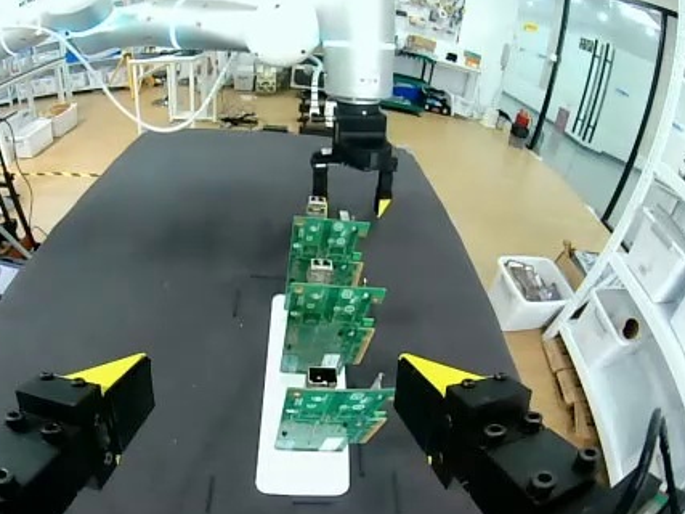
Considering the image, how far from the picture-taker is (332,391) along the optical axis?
169mm

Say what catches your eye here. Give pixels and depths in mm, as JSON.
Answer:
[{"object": "white holder", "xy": [303, 460], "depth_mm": 257}]

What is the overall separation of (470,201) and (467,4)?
9.948ft

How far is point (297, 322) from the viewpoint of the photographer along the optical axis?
0.816 ft

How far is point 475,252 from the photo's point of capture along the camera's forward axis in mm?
1834

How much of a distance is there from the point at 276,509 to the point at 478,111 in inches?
188.91

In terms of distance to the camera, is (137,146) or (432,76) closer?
(137,146)

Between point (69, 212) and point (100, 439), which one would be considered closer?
point (100, 439)

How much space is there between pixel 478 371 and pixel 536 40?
4.78 m

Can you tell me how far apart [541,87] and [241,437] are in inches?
187.85

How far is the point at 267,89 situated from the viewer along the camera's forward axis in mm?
3340

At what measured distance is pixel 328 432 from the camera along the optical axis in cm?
21.4

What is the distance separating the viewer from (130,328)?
315mm

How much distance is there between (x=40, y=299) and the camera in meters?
0.30

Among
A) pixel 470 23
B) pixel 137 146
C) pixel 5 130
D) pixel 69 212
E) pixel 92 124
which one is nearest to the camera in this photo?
pixel 69 212

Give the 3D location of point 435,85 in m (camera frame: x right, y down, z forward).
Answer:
(1.292, -2.185, 3.927)

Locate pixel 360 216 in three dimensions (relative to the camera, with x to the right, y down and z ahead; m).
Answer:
(0.030, -0.068, 0.562)

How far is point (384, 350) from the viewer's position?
0.37m
